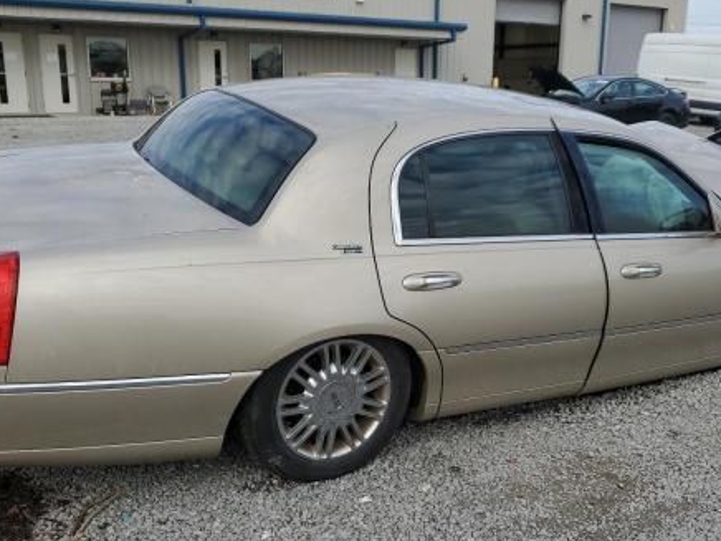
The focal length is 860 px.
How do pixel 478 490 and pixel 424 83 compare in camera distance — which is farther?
pixel 424 83

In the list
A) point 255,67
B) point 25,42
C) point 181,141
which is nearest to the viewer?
point 181,141

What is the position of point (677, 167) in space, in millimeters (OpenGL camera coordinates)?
(1554, 503, -4196)

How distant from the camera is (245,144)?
3.63 meters

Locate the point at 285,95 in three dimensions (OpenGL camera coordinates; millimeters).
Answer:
(-347, 809, -3997)

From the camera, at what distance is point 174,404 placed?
2.95 m

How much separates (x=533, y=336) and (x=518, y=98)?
4.49 ft

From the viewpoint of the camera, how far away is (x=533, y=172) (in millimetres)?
3788

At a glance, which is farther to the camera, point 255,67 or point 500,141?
point 255,67

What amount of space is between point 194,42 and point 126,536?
80.9 ft

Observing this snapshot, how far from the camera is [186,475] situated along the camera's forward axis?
343cm

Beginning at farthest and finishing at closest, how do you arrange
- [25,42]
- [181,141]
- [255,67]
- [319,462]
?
[255,67]
[25,42]
[181,141]
[319,462]

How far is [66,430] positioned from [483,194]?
189cm

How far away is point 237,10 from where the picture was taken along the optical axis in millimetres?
25391

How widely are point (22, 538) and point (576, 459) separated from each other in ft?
7.35

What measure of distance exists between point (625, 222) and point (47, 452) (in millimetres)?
2687

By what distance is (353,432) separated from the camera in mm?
3437

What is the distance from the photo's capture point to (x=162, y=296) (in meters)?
2.86

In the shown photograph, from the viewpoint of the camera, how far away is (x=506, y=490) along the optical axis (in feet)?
11.2

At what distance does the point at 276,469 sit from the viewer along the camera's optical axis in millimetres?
3269

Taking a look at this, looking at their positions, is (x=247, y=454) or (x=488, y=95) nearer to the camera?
(x=247, y=454)

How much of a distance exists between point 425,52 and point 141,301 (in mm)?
30124

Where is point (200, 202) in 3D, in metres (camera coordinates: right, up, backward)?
(-0.63, 0.27, -3.41)
